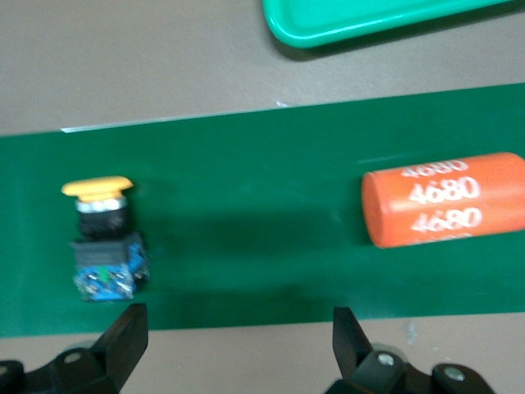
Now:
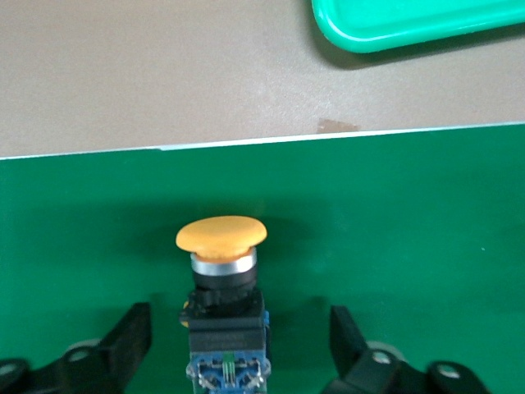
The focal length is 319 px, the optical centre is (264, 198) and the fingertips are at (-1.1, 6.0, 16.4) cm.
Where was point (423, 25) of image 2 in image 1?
[353, 24]
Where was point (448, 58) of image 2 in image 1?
[381, 49]
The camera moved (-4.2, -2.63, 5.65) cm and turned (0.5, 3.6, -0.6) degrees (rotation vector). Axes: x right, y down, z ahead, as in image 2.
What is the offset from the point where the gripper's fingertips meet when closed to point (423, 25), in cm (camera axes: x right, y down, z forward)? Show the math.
Same point in image 1: (353, 24)
Lens distortion: small
Without the rotation = (353, 24) rotated by (-0.5, -3.6, 0.6) degrees = (333, 31)
Disparity in x = 333 − 423 = -90 px
Pixels from centre = 333 − 264 = 69 px
Depth = (focal length × move right − pixels from centre × move ahead) ÷ disparity = (319 × (-4.2) − 69 × 5.65) ÷ (-90) = (-1339.8 − 389.85) ÷ (-90) = -1729.65 ÷ (-90) = 19.2 cm
Right of the camera ≈ 9.7 cm
Down from the camera ≈ -10.6 cm
From the fingertips = (right, down, depth) − fingertips = (9.7, -10.6, 19.2) − (-1.1, 6.0, 16.4) = (10.8, -16.6, 2.8) cm
Would closing now pinch that exact spot? no
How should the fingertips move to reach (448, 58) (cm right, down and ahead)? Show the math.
Same point in image 1: (381, 49)
Lens distortion: small
Without the rotation = (381, 49) rotated by (-0.5, -3.6, 0.6) degrees = (360, 57)
Disparity in x = 360 − 448 = -88 px
Pixels from centre = 360 − 264 = 96 px
Depth = (focal length × move right − pixels from centre × move ahead) ÷ disparity = (319 × (-4.2) − 96 × 5.65) ÷ (-88) = (-1339.8 − 542.4) ÷ (-88) = -1882.2 ÷ (-88) = 21.4 cm
Right of the camera ≈ 12.5 cm
Down from the camera ≈ -9.5 cm
From the fingertips = (right, down, depth) − fingertips = (12.5, -9.5, 21.4) − (-1.1, 6.0, 16.4) = (13.6, -15.5, 5.0) cm
Would closing now pinch that exact spot? no
